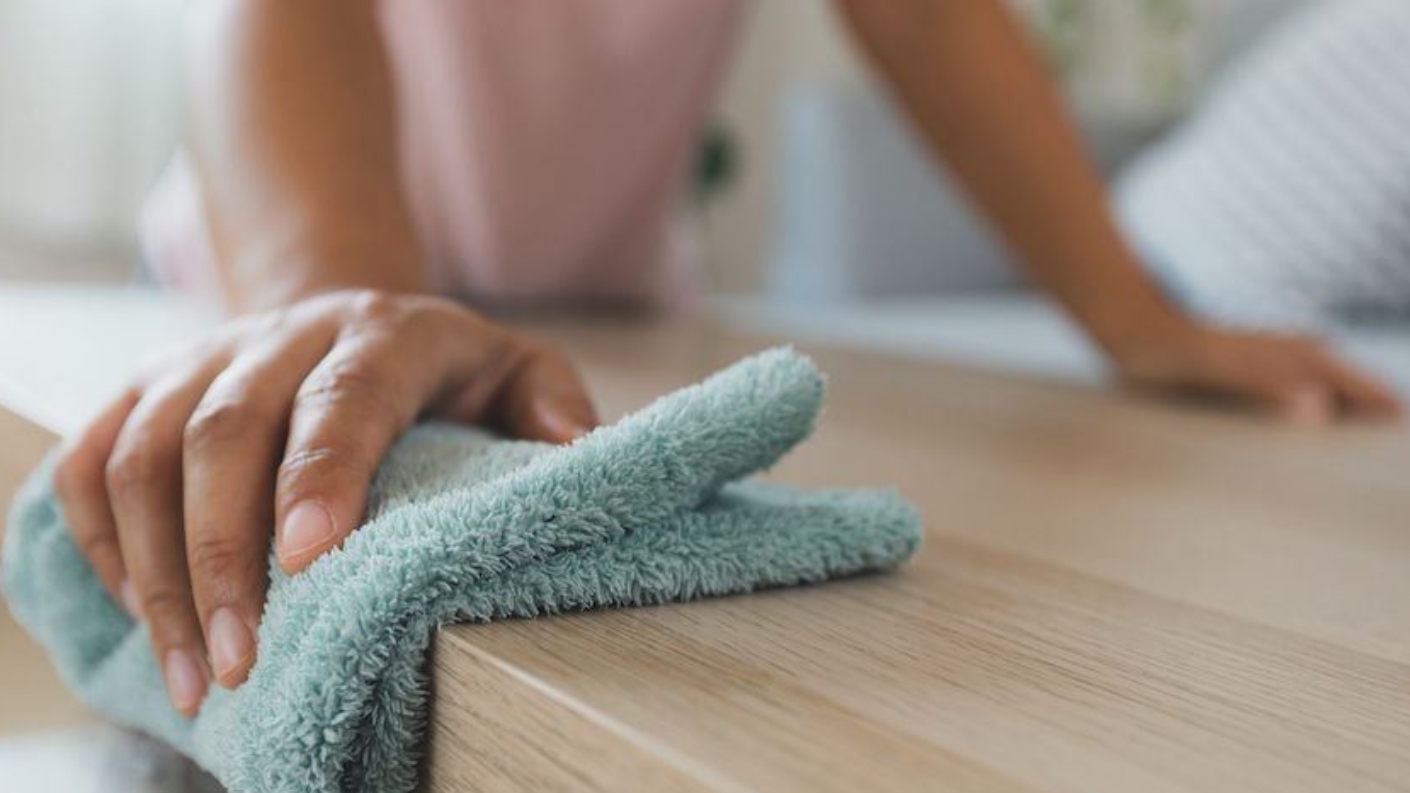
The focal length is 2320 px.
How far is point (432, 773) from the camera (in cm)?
57.3
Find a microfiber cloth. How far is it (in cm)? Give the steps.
Location: (460, 572)
Opposite edges: (90, 705), (892, 496)
Apparent size = √((892 − 90)² + (705 − 496)²) = 829 px
True size ≈ 21.0 cm
Depth = focal length × true size / apparent size = 2320 × 21.0 / 829 = 58.8 cm
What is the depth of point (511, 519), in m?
0.566
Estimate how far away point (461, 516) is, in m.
0.566
